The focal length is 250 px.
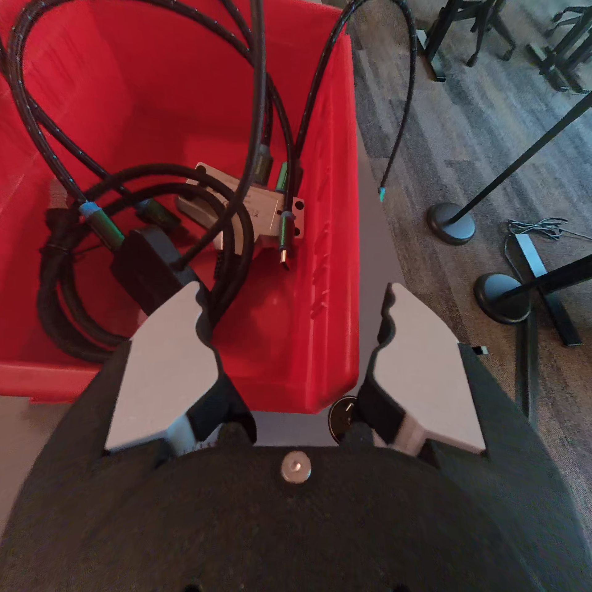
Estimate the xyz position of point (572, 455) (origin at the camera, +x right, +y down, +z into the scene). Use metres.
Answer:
(1.014, 0.584, 0.910)

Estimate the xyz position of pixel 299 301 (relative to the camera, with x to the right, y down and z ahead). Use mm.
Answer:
(3, 4, 190)

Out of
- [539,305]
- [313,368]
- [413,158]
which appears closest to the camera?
[313,368]

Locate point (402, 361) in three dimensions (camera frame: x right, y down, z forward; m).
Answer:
(0.034, 0.021, 0.079)

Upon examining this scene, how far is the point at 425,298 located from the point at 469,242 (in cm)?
43.2

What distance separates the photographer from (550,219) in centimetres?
134.5

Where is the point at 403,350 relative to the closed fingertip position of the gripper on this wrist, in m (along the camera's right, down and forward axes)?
(0.036, 0.026, -0.062)

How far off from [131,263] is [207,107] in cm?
20.6

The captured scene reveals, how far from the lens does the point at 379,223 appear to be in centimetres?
25.5

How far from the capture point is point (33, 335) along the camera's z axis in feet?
0.55

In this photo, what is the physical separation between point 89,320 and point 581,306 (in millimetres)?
1780

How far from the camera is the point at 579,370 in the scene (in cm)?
104.1

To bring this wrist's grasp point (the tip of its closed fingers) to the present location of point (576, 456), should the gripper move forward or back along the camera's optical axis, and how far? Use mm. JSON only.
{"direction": "forward", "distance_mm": 766}

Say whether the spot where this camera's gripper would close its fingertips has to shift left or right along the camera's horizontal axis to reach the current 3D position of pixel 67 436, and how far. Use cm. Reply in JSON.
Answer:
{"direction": "left", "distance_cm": 5.3}

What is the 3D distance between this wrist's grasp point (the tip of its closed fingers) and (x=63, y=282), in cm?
13.6

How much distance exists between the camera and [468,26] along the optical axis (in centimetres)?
205.5

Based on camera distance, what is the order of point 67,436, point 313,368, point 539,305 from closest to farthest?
point 67,436
point 313,368
point 539,305

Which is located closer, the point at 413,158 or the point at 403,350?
the point at 403,350

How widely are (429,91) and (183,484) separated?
232.1cm

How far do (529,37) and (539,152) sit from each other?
4.939ft

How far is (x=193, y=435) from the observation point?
66 millimetres

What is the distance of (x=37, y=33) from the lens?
0.531 ft

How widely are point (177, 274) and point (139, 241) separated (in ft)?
0.09

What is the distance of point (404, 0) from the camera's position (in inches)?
8.67

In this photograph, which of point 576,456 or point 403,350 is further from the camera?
point 576,456

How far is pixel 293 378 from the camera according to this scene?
17.0 centimetres

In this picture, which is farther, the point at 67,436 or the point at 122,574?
the point at 67,436
